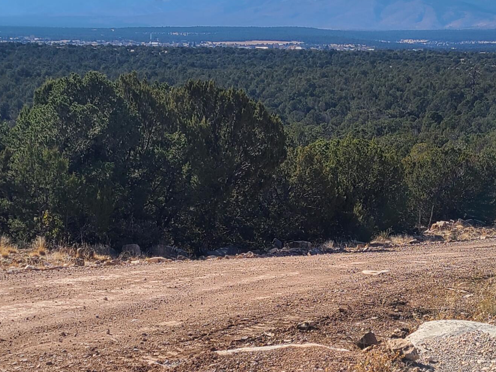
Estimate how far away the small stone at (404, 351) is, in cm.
589.5
